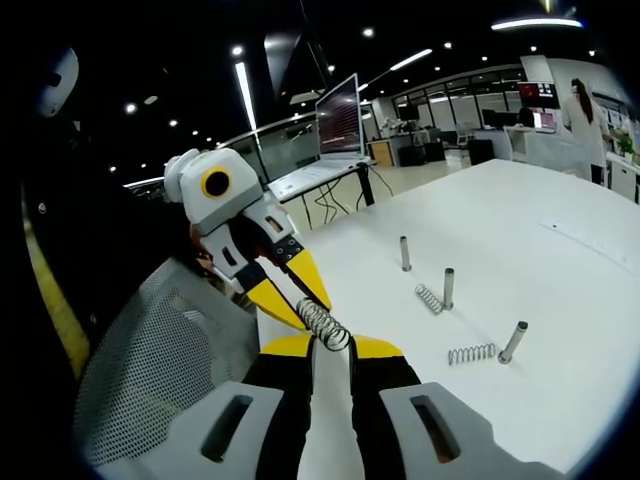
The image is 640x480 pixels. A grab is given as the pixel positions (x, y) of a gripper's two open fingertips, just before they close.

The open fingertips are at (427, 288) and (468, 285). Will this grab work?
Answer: Yes

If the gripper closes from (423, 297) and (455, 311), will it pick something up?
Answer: No

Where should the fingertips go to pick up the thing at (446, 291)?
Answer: [[430, 303], [455, 275]]

